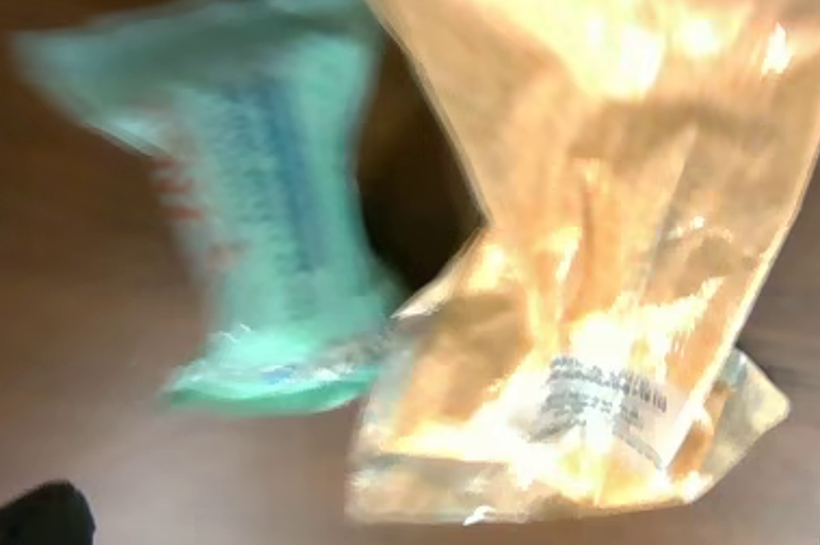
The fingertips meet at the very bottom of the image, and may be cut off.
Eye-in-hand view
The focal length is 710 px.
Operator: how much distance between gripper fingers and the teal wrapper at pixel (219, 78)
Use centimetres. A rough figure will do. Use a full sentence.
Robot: The separation between the fingertips and the teal wrapper at pixel (219, 78) measures 12 centimetres.
